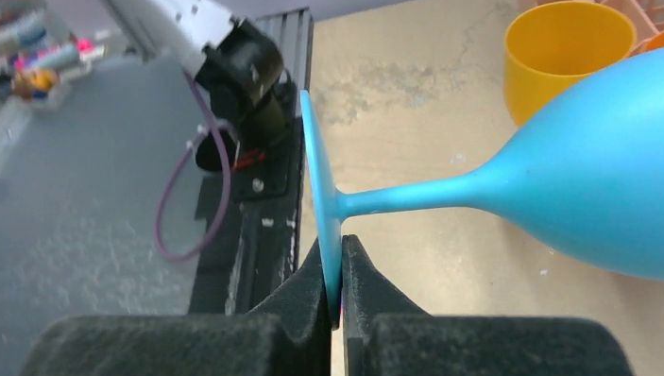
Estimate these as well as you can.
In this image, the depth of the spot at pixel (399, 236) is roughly 415 mm.
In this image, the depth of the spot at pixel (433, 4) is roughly 641 mm.
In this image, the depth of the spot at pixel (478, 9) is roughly 603 mm.
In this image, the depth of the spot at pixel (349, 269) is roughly 105 mm.
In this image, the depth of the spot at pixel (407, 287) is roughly 381 mm.
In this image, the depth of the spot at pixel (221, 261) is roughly 444 mm.
